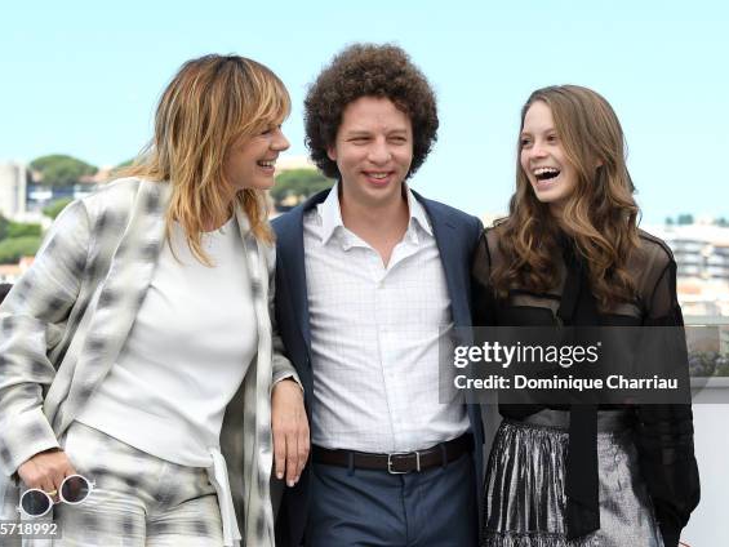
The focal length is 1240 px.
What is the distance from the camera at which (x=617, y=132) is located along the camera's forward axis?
3.21 metres

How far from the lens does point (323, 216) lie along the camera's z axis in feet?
11.0

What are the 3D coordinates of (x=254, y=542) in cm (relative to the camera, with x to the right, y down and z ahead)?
(-26, 64, 297)

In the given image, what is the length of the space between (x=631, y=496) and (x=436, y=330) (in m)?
0.65

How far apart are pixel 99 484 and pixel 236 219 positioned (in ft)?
2.40

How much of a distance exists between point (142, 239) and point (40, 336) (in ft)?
1.03

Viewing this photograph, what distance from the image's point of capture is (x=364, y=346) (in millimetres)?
3207

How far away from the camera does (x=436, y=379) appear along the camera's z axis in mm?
3234

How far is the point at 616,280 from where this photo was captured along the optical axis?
10.1 ft

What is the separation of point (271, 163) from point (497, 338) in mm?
781

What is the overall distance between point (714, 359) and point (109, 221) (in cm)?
195

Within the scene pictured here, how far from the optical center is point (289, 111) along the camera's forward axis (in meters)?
2.98

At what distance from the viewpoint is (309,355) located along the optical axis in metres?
3.17

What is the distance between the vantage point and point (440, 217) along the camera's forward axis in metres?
3.38

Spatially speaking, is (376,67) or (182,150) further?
(376,67)

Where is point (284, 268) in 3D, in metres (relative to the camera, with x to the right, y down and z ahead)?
(-0.21, -0.01, 3.27)

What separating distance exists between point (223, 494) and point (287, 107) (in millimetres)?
920

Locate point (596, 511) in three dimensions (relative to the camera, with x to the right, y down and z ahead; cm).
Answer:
(57, 58, 304)

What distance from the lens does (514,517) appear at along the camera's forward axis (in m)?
3.13
